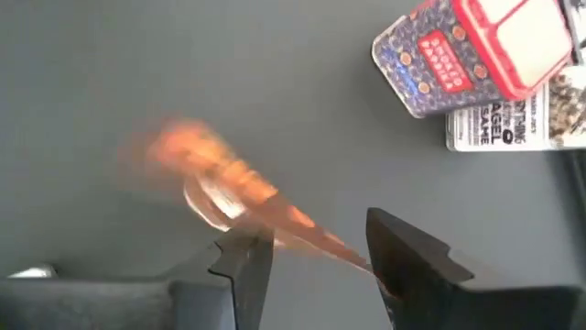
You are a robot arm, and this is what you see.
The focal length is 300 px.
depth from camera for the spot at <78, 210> 6.5 inches
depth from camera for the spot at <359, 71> 8.2 inches
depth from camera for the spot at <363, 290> 8.4 inches
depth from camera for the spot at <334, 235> 8.1 inches
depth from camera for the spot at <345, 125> 8.1 inches
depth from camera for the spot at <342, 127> 8.1 inches
